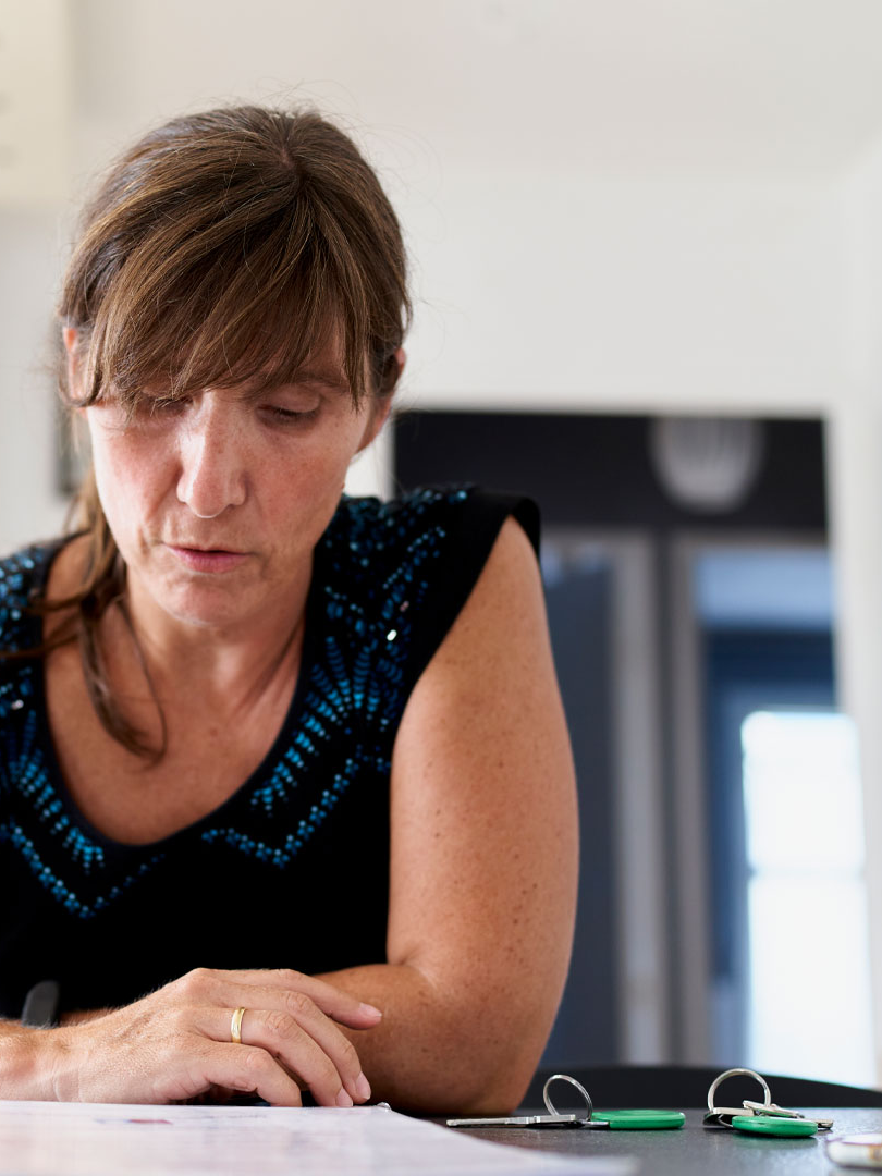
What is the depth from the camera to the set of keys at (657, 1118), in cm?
84.1
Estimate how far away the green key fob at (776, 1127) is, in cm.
79.4
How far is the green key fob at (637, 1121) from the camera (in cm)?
84.1
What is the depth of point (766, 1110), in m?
0.825
